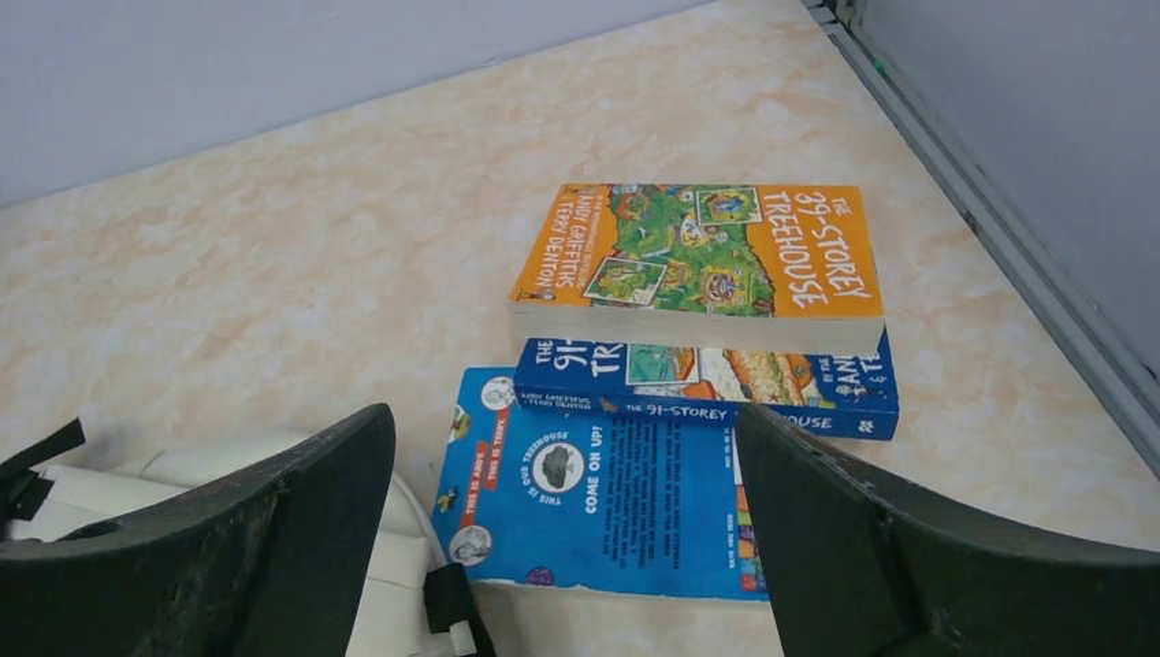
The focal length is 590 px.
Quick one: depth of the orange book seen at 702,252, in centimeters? Depth: 35 cm.
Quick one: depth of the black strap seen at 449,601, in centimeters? Depth: 27 cm.
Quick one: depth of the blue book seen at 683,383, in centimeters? Depth: 31 cm.
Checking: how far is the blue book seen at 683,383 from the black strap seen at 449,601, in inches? Around 6 in, point to point.
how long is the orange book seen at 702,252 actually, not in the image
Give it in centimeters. About 20 cm.
